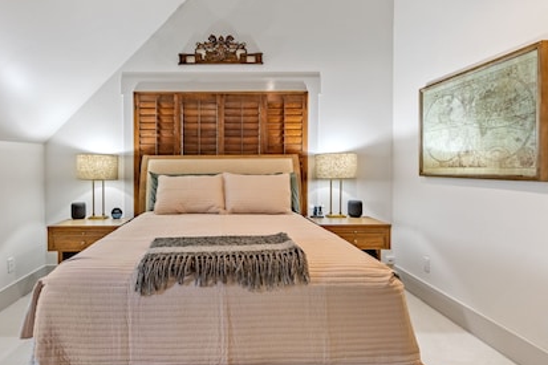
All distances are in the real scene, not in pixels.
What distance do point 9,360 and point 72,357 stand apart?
112 cm

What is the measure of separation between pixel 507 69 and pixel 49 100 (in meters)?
3.30

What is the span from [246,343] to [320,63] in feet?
10.1

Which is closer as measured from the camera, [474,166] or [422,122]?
[474,166]

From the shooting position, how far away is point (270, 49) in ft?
13.1

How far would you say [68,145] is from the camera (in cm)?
378

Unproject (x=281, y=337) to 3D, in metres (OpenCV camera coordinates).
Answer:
(0.02, 0.60, 1.66)

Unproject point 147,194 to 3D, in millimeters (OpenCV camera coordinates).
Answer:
(-1140, 106, 3550)

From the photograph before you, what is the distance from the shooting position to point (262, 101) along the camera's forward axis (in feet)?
13.1

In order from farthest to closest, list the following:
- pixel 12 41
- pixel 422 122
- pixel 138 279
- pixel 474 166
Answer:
pixel 422 122
pixel 474 166
pixel 12 41
pixel 138 279

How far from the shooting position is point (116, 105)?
3817mm

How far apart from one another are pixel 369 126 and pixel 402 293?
2.61 m

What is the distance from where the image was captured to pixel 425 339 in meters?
2.92

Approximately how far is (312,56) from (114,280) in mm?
3133

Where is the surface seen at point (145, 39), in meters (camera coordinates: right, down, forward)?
(-1.26, -1.40, 3.75)

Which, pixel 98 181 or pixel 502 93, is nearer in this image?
pixel 502 93

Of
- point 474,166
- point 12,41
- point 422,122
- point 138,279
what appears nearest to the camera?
point 138,279

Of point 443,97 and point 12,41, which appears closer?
point 12,41

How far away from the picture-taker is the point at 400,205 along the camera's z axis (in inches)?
159

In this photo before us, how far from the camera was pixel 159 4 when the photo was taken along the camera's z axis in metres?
3.46

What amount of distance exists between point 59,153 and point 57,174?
0.70 ft

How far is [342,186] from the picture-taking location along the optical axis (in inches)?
164

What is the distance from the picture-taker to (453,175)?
3137mm
